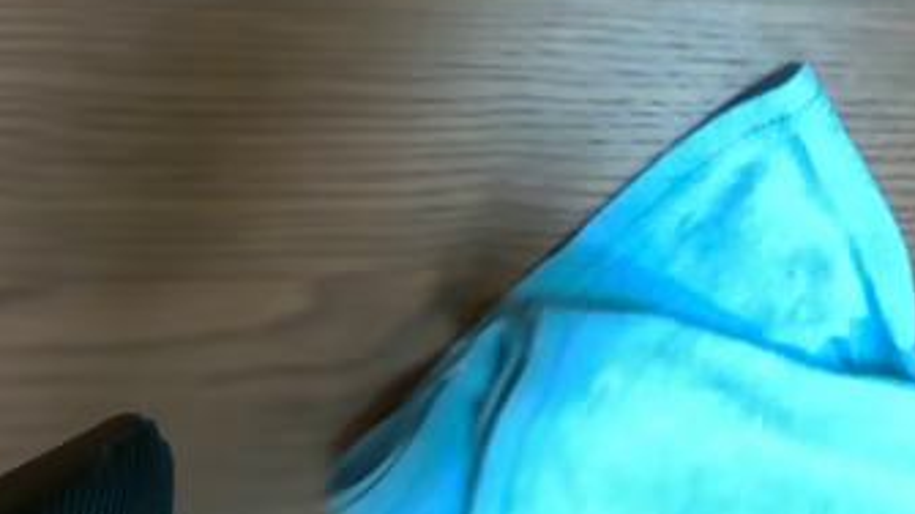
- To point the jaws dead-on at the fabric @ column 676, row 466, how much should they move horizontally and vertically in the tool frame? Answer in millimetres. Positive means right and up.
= [+27, -133]
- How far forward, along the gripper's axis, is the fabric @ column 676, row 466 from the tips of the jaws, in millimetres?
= 131
